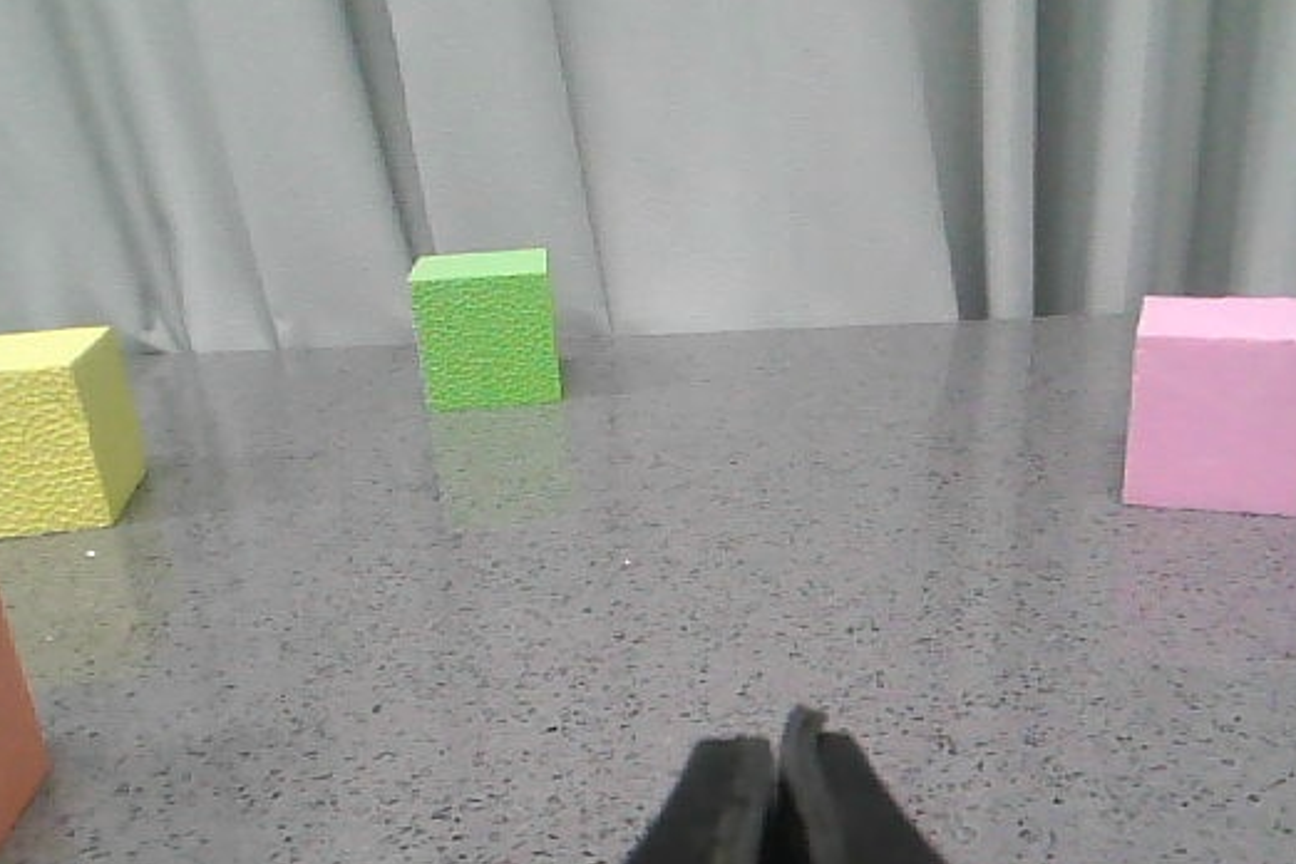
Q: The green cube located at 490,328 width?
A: 6.2 cm
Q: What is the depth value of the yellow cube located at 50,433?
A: 42.4 cm
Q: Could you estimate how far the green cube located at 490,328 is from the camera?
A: 54.7 cm
